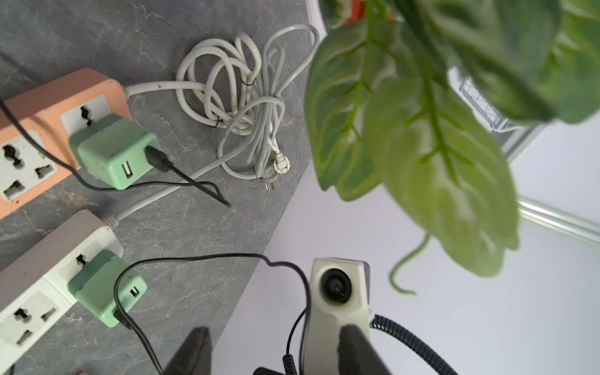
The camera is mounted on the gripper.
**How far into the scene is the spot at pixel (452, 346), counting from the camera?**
70.5 centimetres.

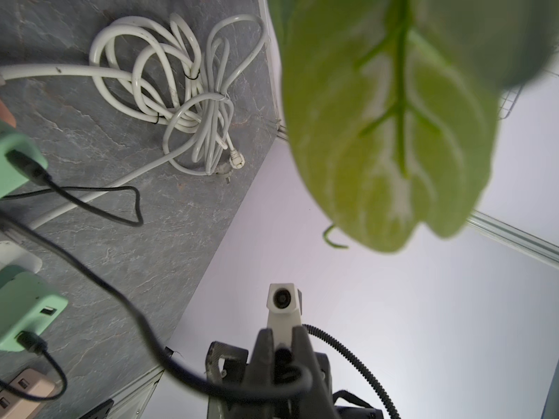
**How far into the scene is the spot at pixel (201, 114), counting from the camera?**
30.5 centimetres.

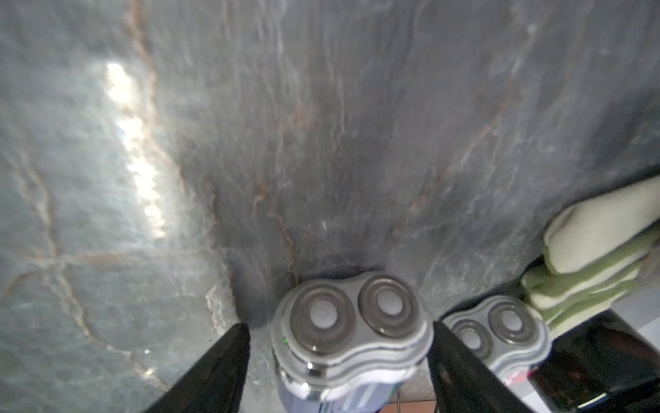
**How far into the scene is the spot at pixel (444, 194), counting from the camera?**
8.3 centimetres.

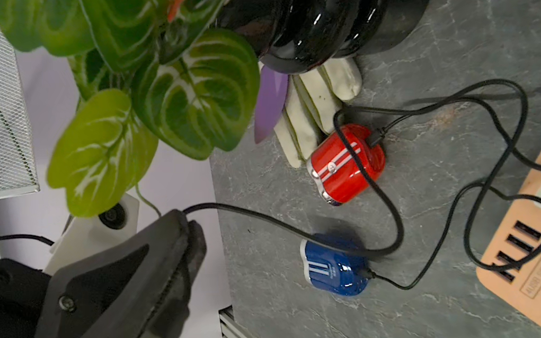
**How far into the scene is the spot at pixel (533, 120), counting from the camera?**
25.8 centimetres.

